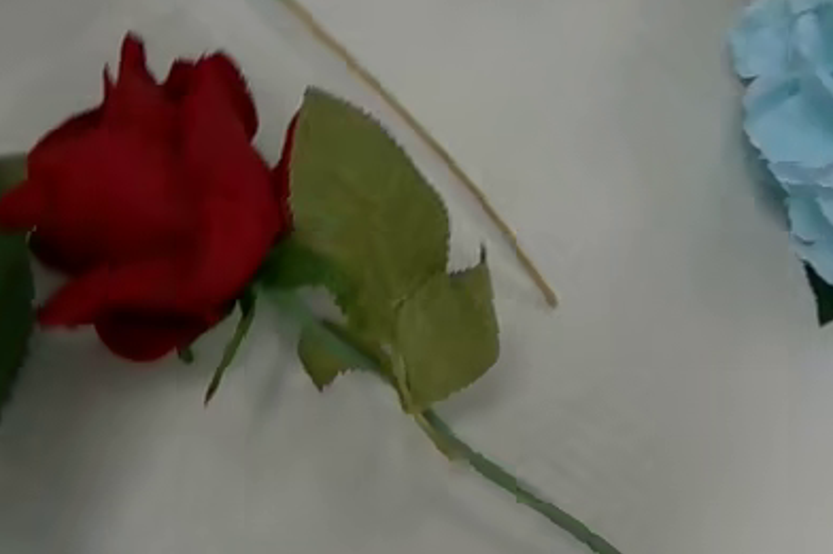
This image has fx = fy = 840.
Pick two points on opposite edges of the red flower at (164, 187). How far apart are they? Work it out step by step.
Real size ≈ 8.3 cm
Edge pixels: (50, 325), (247, 89)
Size in pixels = √((247 − 50)² + (325 − 89)²) = 307 px
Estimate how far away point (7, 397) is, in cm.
23.4
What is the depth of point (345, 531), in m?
0.267
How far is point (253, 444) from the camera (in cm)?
26.1
